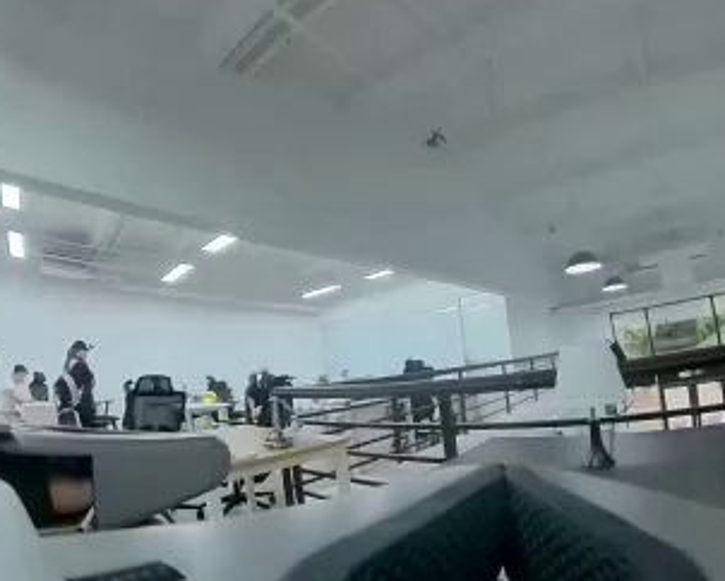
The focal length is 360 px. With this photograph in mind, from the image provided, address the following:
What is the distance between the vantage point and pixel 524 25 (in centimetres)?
214.9

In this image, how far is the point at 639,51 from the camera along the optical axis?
2069 mm

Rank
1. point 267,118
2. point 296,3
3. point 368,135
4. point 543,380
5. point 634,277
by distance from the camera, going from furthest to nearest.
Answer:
point 634,277 → point 368,135 → point 267,118 → point 296,3 → point 543,380

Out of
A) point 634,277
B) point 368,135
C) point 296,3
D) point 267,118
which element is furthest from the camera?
point 634,277

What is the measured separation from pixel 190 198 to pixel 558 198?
422.9 cm

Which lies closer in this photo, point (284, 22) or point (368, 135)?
point (284, 22)

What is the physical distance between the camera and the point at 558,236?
16.302 ft

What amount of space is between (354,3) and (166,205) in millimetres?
1759

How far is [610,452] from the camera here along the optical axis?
87.8cm

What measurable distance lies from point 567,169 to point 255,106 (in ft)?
11.326

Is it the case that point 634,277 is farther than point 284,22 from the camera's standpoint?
Yes

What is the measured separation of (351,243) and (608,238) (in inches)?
160.73

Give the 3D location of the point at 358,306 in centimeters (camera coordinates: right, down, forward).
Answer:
(-6.7, 26.0, 623.9)

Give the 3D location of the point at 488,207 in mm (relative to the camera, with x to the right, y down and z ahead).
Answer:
(1625, -1121, 4556)

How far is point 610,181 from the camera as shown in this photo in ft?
12.416

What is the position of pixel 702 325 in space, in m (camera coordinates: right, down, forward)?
(4.919, 0.594, 3.773)

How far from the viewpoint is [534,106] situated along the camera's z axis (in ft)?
9.861

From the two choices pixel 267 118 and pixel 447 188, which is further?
pixel 447 188

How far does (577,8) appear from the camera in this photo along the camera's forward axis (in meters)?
1.885

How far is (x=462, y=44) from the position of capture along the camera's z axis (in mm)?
2430

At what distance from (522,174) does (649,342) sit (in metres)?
3.258

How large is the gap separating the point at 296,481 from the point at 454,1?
354.5 cm

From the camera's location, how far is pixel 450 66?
8.744 ft
